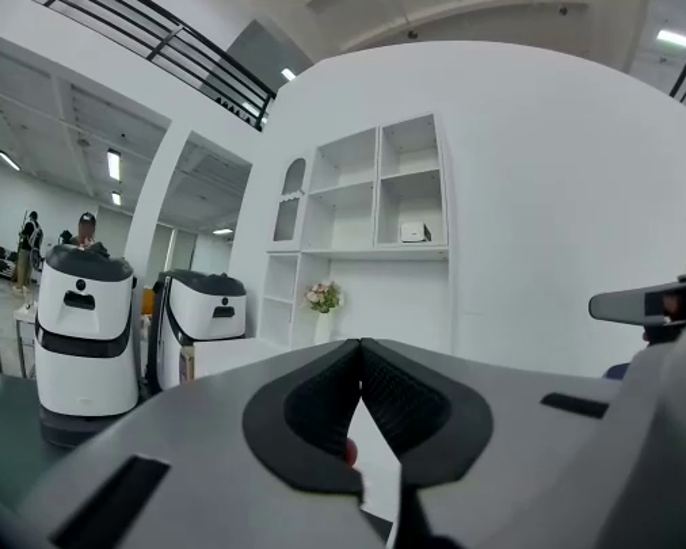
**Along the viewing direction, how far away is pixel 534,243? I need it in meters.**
0.637 meters

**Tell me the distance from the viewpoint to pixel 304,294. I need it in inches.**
41.0 inches

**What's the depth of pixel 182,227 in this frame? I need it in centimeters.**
564.8 centimeters

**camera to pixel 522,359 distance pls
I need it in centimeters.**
63.3 centimeters

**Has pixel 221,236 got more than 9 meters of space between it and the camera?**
nope

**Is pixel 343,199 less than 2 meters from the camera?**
yep

